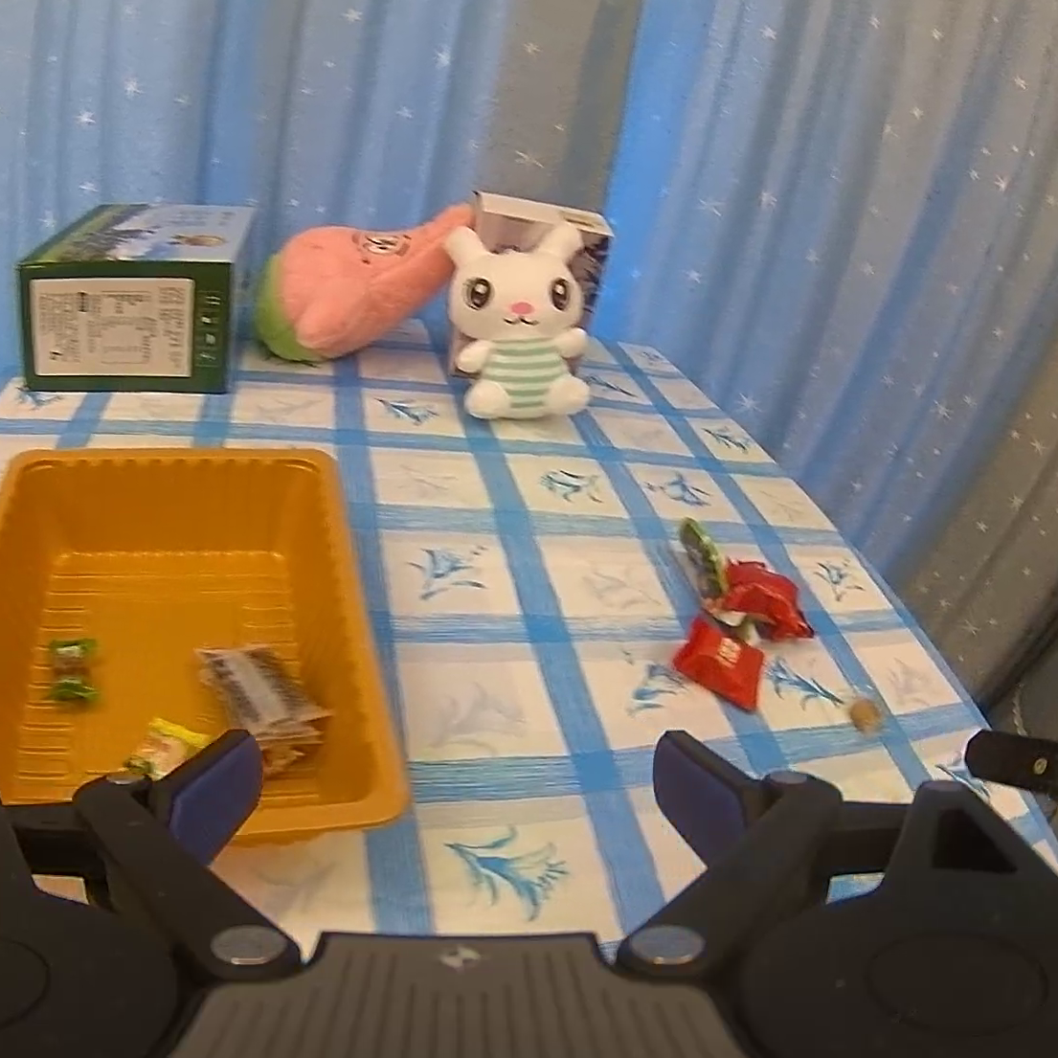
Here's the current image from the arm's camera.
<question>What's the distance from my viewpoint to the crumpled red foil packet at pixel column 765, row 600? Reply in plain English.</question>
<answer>The depth of the crumpled red foil packet at pixel column 765, row 600 is 47.5 centimeters.</answer>
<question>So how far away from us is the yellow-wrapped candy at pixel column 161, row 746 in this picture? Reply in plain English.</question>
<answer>From the look of it, the yellow-wrapped candy at pixel column 161, row 746 is 32.6 centimeters from the camera.</answer>
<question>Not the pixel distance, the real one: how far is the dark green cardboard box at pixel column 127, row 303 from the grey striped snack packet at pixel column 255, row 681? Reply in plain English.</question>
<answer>The dark green cardboard box at pixel column 127, row 303 and the grey striped snack packet at pixel column 255, row 681 sit about 39.9 centimeters from each other.</answer>
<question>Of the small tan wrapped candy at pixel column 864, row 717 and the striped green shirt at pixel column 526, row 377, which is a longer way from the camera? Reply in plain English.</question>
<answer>Looking at the small tan wrapped candy at pixel column 864, row 717 and the striped green shirt at pixel column 526, row 377, the one further back is the striped green shirt.</answer>
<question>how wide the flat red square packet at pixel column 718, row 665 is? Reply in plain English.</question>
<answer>The true width of the flat red square packet at pixel column 718, row 665 is 4.0 centimeters.</answer>
